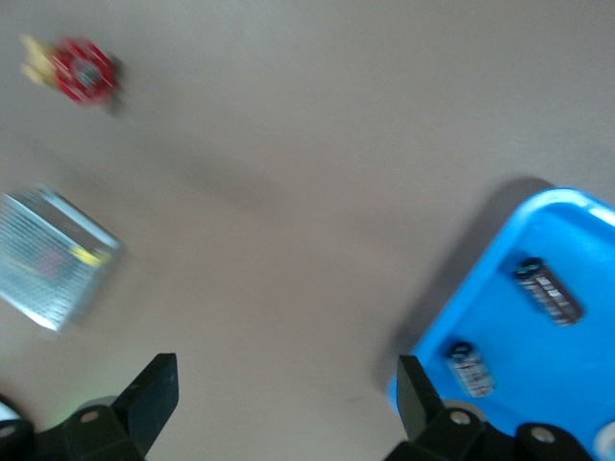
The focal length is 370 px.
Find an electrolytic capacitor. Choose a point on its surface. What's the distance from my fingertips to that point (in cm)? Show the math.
Where the fingertips would meet: pixel (287, 375), depth ≈ 16.4 cm
Electrolytic capacitor: pixel (532, 274), depth ≈ 32.0 cm
Forward = object depth - fingertip depth = 32.0 - 16.4 = 15.6 cm
Right of the fingertips ≈ 20.3 cm
Down from the fingertips ≈ -2.8 cm
Distance = √(forward² + right² + down²) = √(15.6² + 20.3² + (-2.8)²) = 25.8 cm
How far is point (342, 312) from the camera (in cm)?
38.2
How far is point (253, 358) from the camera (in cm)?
41.2
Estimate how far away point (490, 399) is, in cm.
38.7
